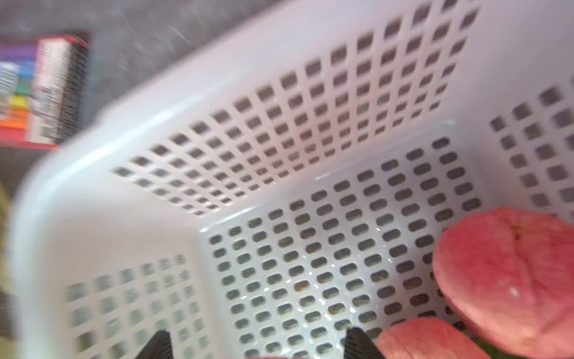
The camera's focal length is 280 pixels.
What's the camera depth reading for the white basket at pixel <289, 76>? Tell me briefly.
I'd say 120 mm.
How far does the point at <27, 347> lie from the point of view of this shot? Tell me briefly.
Depth: 103 mm.
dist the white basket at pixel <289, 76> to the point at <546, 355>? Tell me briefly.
About 141 mm.
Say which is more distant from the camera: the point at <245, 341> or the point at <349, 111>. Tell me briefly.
It would be the point at <245, 341>.
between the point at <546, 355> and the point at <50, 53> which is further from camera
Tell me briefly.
Farther: the point at <50, 53>
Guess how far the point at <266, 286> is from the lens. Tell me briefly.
Depth: 189 mm.
